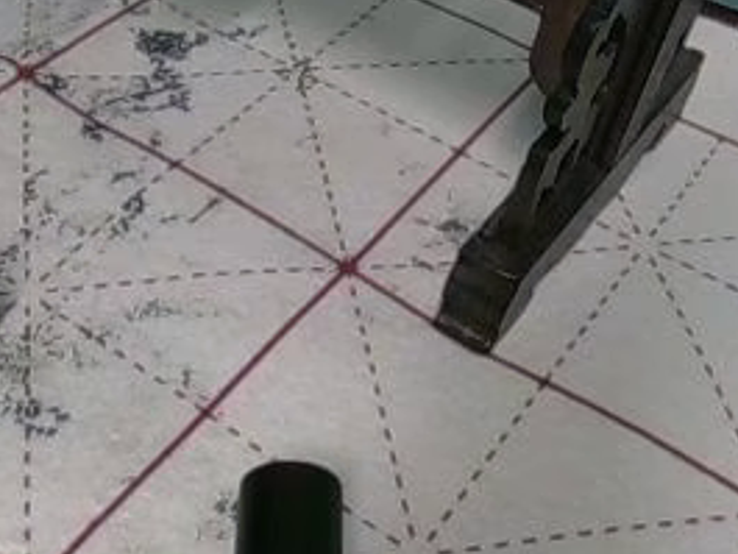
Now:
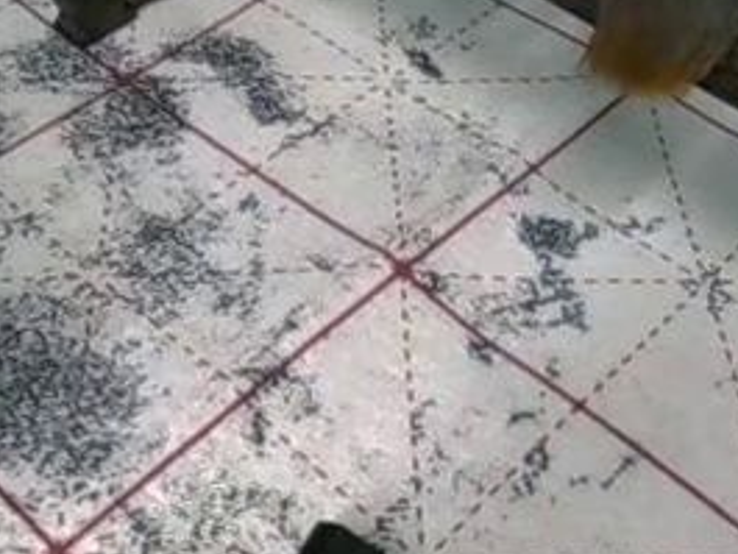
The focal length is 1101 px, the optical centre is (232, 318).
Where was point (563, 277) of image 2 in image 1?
[173, 73]
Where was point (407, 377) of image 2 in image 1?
[24, 154]
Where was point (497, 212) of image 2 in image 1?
[117, 28]
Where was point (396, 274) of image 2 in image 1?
[20, 76]
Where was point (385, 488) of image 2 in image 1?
out of view
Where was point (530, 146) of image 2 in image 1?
out of view
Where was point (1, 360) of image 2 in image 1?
out of view
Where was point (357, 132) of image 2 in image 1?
out of view
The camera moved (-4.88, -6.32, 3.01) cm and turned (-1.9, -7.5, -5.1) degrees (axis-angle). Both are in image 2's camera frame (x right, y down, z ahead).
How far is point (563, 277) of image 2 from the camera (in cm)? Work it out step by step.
In image 1: (173, 73)
Lens distortion: small
Corrected for the turn = (173, 73) rotated by (1.9, 7.5, 5.1) degrees = (341, 36)
Parallax in y = 36 - 277 = -241 px
Pixels from centre = 36 - 318 = -282 px
Depth = (focal length * move down - pixels from centre * move ahead) / parallax = (1101 * (-6.32) - (-282) * 3.01) / (-241) = (-6958.32 - (-848.82)) / (-241) = -6109.5 / (-241) = 25.4 cm
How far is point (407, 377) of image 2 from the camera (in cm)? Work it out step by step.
In image 1: (24, 154)
Lens distortion: small
Corrected for the turn = (24, 154) rotated by (1.9, 7.5, 5.1) degrees = (186, 108)
Parallax in y = 108 - 377 = -269 px
Pixels from centre = 108 - 318 = -210 px
Depth = (focal length * move down - pixels from centre * move ahead) / parallax = (1101 * (-6.32) - (-210) * 3.01) / (-269) = (-6958.32 - (-632.1)) / (-269) = -6326.22 / (-269) = 23.5 cm
